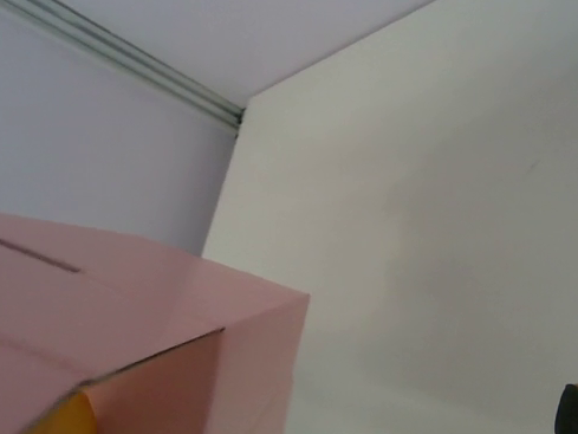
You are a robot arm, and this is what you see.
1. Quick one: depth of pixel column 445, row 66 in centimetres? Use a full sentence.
Pixel column 445, row 66 appears at a camera distance of 45.1 cm.
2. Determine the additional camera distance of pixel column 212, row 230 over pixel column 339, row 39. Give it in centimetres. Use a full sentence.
The depth gap between pixel column 339, row 39 and the farther pixel column 212, row 230 is 11.6 cm.
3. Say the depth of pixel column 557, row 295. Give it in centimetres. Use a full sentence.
Measured from the camera, pixel column 557, row 295 is 28.3 cm away.
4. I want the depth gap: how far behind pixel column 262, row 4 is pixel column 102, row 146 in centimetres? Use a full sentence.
The range offset of pixel column 102, row 146 beyond pixel column 262, row 4 is 16.1 cm.
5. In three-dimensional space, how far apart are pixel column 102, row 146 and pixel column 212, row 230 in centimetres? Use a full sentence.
Pixel column 102, row 146 and pixel column 212, row 230 are 21.4 cm apart.
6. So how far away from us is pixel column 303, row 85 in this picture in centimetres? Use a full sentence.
The distance from the camera to pixel column 303, row 85 is 67.2 cm.
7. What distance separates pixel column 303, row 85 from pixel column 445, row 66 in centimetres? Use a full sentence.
Pixel column 445, row 66 lies at a distance from pixel column 303, row 85 of about 26.0 cm.
